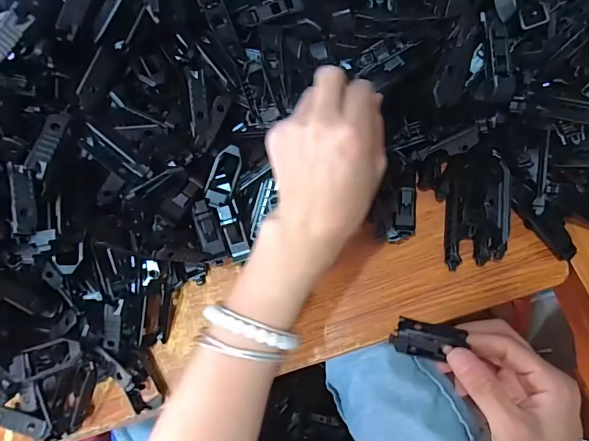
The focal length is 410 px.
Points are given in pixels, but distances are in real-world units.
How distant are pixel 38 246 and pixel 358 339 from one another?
9.23 inches

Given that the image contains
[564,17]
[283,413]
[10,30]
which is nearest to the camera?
[10,30]

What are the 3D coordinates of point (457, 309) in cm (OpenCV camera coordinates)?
(13.4, 7.2, 32.6)

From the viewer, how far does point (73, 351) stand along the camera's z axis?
30.1cm

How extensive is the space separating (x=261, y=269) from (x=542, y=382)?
0.186 m

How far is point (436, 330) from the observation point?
0.877 ft

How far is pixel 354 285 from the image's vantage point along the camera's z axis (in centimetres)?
34.2

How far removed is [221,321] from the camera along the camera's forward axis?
25.3cm

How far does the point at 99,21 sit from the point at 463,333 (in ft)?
1.025

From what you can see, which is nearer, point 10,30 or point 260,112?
point 10,30

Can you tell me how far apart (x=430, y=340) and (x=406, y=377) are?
0.531ft

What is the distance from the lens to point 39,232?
279 millimetres

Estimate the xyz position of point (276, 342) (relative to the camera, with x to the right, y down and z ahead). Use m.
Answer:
(-0.009, 0.072, 0.251)

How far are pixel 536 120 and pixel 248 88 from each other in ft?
0.769

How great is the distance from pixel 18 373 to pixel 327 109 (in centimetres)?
27.6

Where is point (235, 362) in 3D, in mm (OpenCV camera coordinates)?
(-33, 83, 250)

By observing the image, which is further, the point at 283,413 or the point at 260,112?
the point at 283,413

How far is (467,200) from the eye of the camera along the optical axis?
1.087 feet

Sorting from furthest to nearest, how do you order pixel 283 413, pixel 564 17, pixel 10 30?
pixel 283 413
pixel 564 17
pixel 10 30

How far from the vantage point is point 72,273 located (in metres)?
0.329

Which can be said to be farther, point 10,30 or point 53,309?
point 53,309

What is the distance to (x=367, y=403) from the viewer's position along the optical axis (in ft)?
1.403

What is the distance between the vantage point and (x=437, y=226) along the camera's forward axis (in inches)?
13.65
